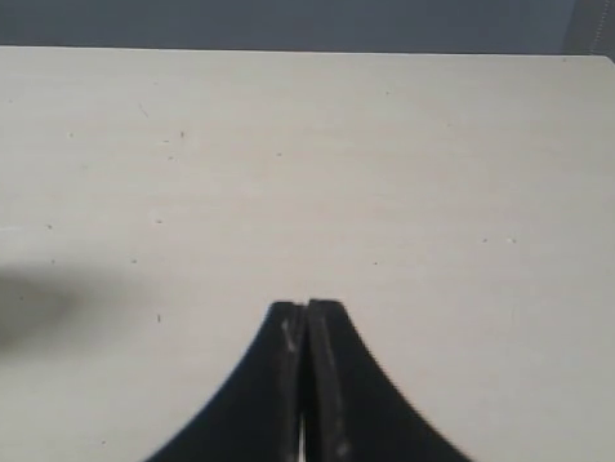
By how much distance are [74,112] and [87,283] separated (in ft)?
0.674

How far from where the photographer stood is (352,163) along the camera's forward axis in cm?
48.9

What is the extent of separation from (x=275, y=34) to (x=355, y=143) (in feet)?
1.380

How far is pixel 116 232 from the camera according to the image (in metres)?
0.413

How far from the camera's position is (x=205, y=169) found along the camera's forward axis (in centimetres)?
47.3

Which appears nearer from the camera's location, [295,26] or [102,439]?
[102,439]

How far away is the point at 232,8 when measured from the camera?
0.843 meters

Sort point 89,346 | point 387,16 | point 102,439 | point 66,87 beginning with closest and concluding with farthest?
point 102,439 → point 89,346 → point 66,87 → point 387,16

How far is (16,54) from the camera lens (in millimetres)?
610

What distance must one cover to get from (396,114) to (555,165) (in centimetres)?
13.9

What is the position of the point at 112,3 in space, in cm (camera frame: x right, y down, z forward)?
(-26.0, -30.3, 83.1)

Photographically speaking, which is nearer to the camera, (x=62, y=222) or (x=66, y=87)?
(x=62, y=222)

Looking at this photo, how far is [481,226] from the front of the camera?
0.434 m

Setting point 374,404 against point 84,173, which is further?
point 84,173

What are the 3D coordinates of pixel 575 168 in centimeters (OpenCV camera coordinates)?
(20.9, -4.9, 49.5)

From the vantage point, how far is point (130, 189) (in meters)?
0.450

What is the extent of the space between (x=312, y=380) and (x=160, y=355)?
25.9 centimetres

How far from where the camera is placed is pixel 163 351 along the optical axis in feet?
1.117

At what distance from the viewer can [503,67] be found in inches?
24.97

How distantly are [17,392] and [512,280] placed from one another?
280 millimetres

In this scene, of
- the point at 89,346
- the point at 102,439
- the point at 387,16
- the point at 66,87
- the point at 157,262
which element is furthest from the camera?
the point at 387,16

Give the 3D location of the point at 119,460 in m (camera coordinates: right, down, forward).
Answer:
(-0.083, 0.100, 0.294)

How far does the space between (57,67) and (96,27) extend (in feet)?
0.960
